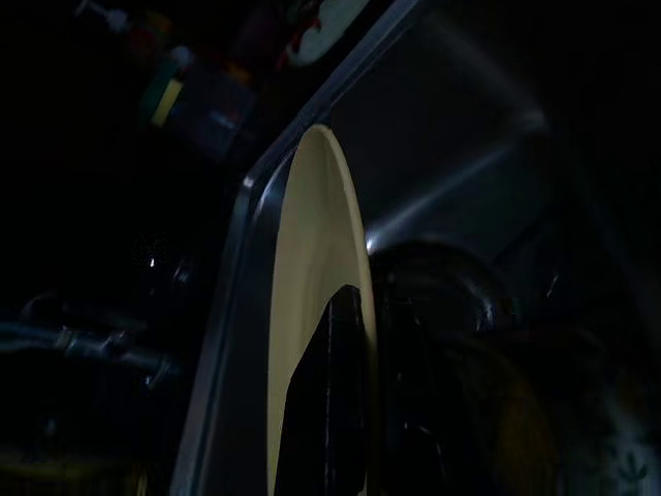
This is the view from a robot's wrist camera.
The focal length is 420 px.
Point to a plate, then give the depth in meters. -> column 309, row 258, 0.234 m
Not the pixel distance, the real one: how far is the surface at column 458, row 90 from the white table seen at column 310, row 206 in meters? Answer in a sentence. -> No white table in view, so I can't say.
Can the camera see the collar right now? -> no
